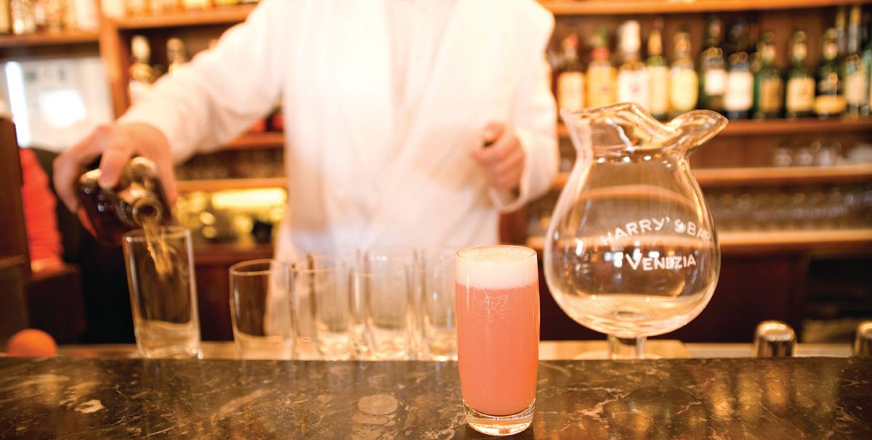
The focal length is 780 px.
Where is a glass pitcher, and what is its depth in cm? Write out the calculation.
Location: (633, 226)
Edges: (626, 356), (640, 107)
Apparent span = √((640 - 626)² + (356 - 107)²) = 249 px
Physical span ≈ 23.7 cm
Distance from the camera = focal length · physical span / apparent span = 780 · 23.7 / 249 = 74.2 cm
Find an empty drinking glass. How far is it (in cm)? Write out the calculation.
Location: (436, 303)
Edges: (434, 248), (439, 360)
Apparent span = √((439 - 434)² + (360 - 248)²) = 112 px
Physical span ≈ 11.2 cm
Distance from the camera = focal length · physical span / apparent span = 780 · 11.2 / 112 = 78.0 cm
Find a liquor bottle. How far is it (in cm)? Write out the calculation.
Location: (657, 75)
Edges: (655, 22), (660, 119)
Apparent span = √((660 - 655)² + (119 - 22)²) = 97 px
Physical span ≈ 24.6 cm
Distance from the camera = focal length · physical span / apparent span = 780 · 24.6 / 97 = 197.8 cm
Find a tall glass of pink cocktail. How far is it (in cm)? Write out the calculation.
Location: (498, 336)
Edges: (496, 245), (500, 434)
Apparent span = √((500 - 496)² + (434 - 245)²) = 189 px
Physical span ≈ 14.5 cm
Distance from the camera = focal length · physical span / apparent span = 780 · 14.5 / 189 = 59.8 cm
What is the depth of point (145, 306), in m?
0.820
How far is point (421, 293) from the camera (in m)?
0.781
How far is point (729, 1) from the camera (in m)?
1.962
